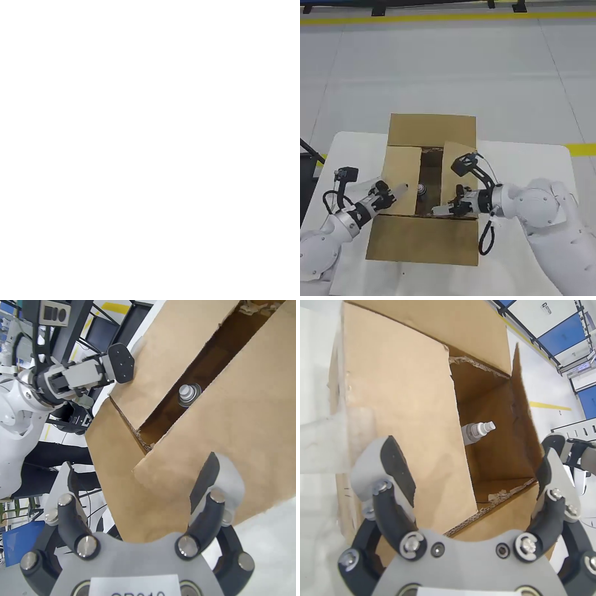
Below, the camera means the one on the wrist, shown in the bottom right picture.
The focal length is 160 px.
- Work out how much farther the bottle at (478,430) lies from the camera than the spot at pixel (408,312) does.
1) 99 millimeters
2) 188 millimeters
- 1
- Hey, which is nearer the camera, the spot at pixel (439,566) or the spot at pixel (556,345)?
1) the spot at pixel (439,566)
2) the spot at pixel (556,345)
- 1
- the depth at the spot at pixel (569,406)?
1) 8708 millimeters
2) 5683 millimeters
3) 13343 millimeters
4) 3709 millimeters
- 4
- What's the camera depth reading for the spot at pixel (312,545)?
1) 213 millimeters
2) 137 millimeters
- 1
- how far between the spot at pixel (424,477) and the bottle at (478,430)
1) 151 millimeters
2) 234 millimeters
- 1
- Need depth of the spot at pixel (424,477) from the camera.
1) 52 millimeters
2) 157 millimeters
3) 90 millimeters
- 2
- Estimate how far the spot at pixel (408,312) lies from the spot at pixel (439,566) in the physical scene.
1) 148 millimeters
2) 235 millimeters
- 2
- Need depth of the spot at pixel (426,358) from the camera.
1) 299 millimeters
2) 182 millimeters
- 2
